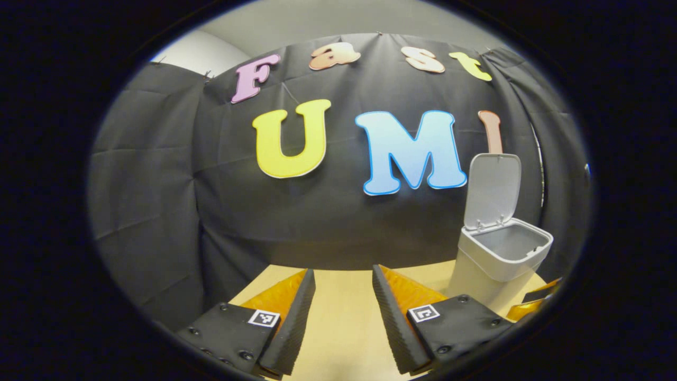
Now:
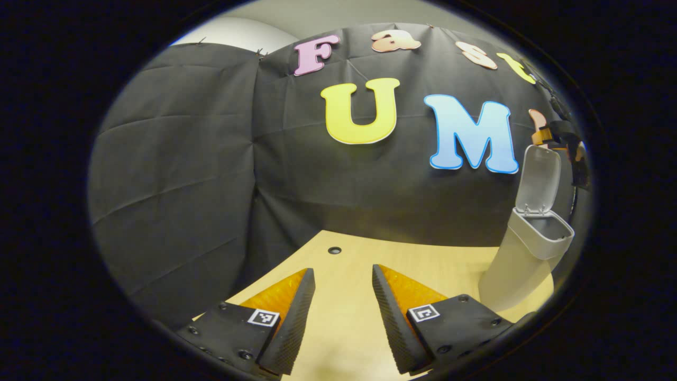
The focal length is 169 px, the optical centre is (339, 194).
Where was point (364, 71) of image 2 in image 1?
[297, 93]
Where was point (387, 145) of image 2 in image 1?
[320, 175]
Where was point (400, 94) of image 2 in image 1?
[333, 116]
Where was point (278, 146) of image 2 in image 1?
[216, 181]
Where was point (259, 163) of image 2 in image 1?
[201, 198]
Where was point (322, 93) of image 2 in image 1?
[254, 122]
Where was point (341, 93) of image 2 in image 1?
[272, 121]
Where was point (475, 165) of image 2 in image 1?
[415, 185]
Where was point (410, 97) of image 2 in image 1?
[343, 118]
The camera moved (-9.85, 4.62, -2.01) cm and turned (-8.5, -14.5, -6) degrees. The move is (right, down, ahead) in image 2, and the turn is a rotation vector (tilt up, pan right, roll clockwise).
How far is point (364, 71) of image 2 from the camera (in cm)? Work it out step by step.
Match in image 1: (297, 93)
Lens distortion: too large to triangulate
Depth ~ 56.5 cm
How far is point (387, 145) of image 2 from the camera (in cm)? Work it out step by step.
Match in image 1: (320, 175)
Lens distortion: too large to triangulate
Depth ~ 62.6 cm
